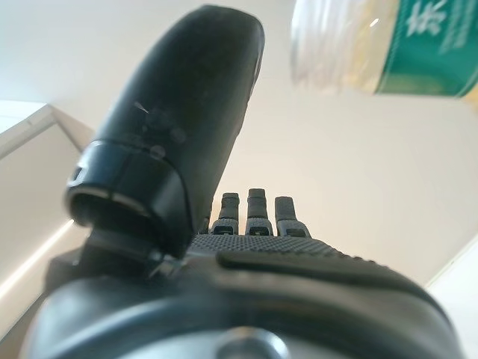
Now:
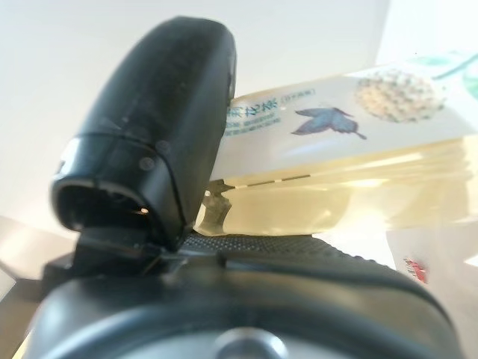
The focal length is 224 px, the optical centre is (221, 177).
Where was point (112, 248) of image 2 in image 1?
on the gripper
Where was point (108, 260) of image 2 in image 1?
on the gripper
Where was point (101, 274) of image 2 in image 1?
on the gripper
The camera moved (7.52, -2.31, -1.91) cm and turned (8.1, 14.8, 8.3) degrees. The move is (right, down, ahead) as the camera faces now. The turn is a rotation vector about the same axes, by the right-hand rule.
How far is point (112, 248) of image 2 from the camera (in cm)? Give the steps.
Same point in image 1: it moves with the camera, so can't triangulate
Depth ≈ 5.5 cm
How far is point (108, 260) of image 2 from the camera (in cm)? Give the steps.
Same point in image 1: it moves with the camera, so can't triangulate
Depth ≈ 5.5 cm
